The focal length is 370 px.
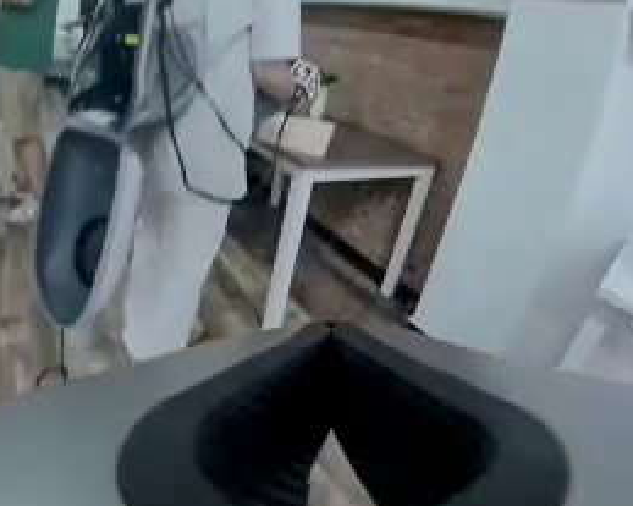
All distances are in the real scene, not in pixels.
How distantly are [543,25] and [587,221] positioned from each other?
27.74 inches

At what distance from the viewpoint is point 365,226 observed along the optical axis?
2079 millimetres

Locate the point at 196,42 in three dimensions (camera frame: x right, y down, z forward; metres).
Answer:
(-0.239, -0.395, 0.612)

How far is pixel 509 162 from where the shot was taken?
3.921 ft

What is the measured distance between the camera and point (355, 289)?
1.97 metres

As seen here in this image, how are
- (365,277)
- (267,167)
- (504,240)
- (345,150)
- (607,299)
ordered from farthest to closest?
(267,167) > (365,277) > (345,150) > (504,240) > (607,299)

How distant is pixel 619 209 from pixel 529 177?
334 mm

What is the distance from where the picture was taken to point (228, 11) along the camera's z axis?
60.6cm

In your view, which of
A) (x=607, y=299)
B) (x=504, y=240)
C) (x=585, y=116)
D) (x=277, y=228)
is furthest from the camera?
(x=277, y=228)

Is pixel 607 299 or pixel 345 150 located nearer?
pixel 607 299

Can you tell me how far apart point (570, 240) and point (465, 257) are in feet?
1.32

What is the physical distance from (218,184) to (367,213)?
1.35 meters

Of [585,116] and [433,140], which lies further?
[433,140]

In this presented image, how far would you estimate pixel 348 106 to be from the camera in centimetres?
200.3

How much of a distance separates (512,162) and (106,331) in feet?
5.28

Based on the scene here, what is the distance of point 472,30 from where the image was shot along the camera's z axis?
130.4 cm

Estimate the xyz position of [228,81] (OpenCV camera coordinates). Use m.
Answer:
(-0.188, -0.348, 0.693)

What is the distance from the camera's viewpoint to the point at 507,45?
3.537 feet

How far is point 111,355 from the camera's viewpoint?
1.24 m

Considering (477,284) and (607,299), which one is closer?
(607,299)

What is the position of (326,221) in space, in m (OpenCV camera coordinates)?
(0.061, -0.198, 2.336)

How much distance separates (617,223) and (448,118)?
83.1 centimetres

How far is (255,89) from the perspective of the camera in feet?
2.54
